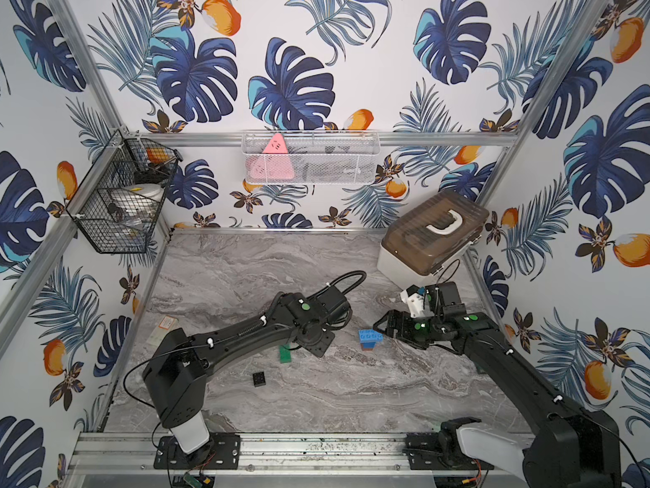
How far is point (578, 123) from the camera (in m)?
0.767
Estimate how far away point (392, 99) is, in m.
0.880
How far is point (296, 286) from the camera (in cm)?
107.6
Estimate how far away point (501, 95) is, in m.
0.870
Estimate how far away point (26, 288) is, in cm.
59.1
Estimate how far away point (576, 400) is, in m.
0.756
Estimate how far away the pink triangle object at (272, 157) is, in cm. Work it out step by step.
Opposite edges: (272, 135), (272, 179)
Actual size ~ 12.2 cm
Size in the image = 179 - 135 = 44 px
Focal length ~ 310 px
Depth = focal length * actual size / size in the image = 310 * 12.2 / 44 = 86.0 cm
